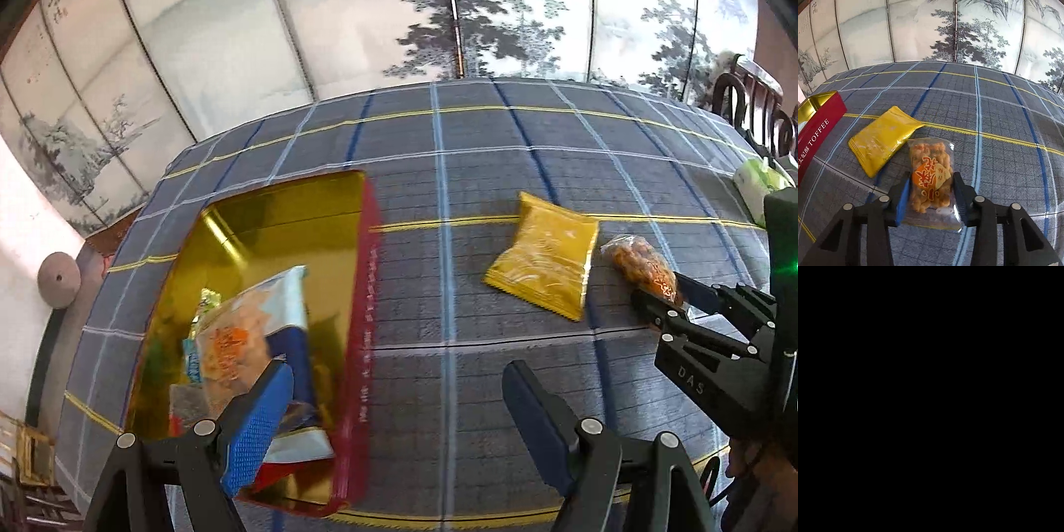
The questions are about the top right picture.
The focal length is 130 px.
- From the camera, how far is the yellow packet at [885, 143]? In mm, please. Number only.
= 142
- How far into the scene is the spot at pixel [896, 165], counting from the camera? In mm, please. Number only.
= 137
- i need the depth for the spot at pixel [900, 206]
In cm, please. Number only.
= 6.9
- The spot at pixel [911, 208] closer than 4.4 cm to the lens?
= No.
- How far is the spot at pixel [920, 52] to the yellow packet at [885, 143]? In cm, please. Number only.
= 89.4
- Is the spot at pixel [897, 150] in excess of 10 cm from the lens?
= Yes.
